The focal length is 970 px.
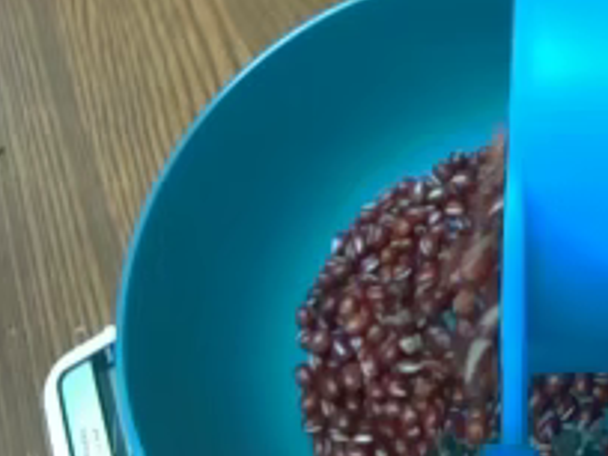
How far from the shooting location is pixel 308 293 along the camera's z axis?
0.994 ft

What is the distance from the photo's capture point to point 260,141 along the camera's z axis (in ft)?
0.93

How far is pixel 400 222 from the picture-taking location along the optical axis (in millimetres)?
298

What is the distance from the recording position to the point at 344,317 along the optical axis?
29.3 centimetres

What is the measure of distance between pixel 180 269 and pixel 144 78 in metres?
0.18

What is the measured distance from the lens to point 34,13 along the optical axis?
0.47 meters

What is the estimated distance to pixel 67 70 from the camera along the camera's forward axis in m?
0.44

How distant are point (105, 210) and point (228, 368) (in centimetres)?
14.3

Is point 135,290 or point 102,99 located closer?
point 135,290

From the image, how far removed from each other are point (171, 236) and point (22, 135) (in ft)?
0.62

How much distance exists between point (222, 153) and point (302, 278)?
5.0 cm

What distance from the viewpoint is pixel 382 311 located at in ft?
0.94

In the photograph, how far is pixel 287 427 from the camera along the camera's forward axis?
0.935ft

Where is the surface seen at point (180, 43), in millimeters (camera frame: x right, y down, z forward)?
(-50, -79, 427)

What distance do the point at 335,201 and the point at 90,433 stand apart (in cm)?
11.3

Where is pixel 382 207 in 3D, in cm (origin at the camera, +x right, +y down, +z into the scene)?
(2.5, -0.7, 30.6)

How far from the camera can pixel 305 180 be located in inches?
11.72

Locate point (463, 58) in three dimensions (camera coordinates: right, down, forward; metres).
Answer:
(0.046, -0.049, 0.278)

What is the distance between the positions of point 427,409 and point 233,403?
2.03 inches
